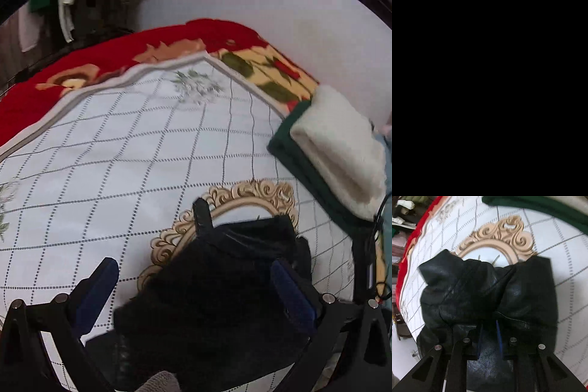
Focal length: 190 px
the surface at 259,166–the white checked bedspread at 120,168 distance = 22.8 cm
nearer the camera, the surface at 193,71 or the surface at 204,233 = the surface at 204,233
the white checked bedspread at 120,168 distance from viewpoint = 23.5 cm
